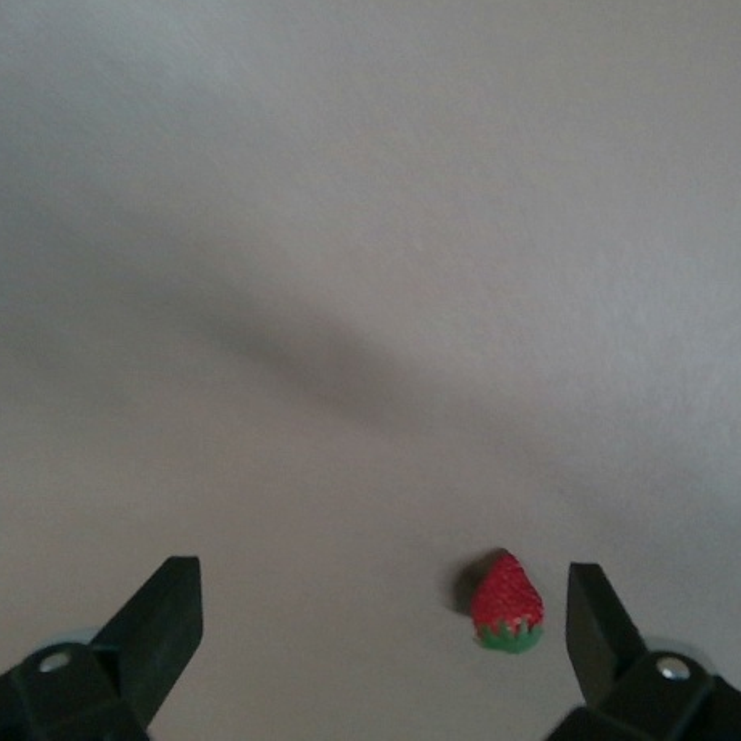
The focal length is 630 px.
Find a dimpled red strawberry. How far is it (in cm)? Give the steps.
Location: (507, 608)
Opposite edges: (484, 577), (527, 648)
Apparent size = sqrt((527 - 484)^2 + (648 - 577)^2) = 83 px
Actual size: about 3.4 cm
Distance = focal length * actual size / apparent size = 630 * 3.4 / 83 = 25.8 cm
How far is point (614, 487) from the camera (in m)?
0.268
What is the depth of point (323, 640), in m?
0.275
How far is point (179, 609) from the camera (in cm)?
13.7
